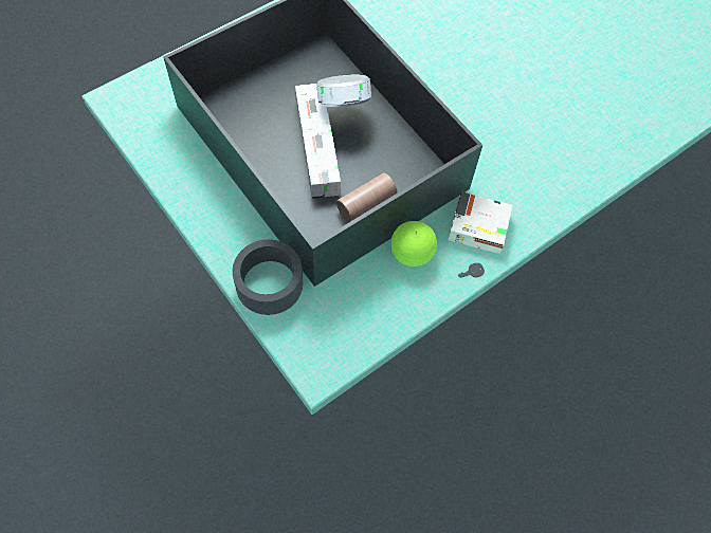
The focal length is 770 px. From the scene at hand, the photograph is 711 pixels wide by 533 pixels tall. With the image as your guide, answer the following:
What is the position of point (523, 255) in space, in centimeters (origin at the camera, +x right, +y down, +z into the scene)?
(25.8, -1.7, 116.8)

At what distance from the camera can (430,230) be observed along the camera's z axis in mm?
1121

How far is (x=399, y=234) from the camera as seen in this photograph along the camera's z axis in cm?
111.5

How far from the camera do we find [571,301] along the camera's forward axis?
200.5 centimetres

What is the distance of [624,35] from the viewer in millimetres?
1376

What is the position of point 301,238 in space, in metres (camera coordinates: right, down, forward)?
(-0.074, -0.038, 1.050)

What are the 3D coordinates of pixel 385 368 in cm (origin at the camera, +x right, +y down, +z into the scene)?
(7.6, 25.5, 190.9)

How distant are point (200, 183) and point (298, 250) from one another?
225 millimetres

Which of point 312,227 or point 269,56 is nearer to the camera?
point 312,227

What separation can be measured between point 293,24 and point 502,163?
417mm

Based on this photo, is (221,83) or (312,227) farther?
(221,83)

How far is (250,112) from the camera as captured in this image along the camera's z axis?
4.162ft

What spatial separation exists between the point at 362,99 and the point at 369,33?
0.12 metres

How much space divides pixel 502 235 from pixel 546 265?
0.95 metres

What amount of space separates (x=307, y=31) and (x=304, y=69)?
6.7 centimetres

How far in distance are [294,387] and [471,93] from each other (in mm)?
592

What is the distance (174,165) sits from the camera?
1.22 m

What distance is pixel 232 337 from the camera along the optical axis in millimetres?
1934

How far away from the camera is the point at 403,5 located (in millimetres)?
1390

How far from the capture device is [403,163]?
123.3 cm
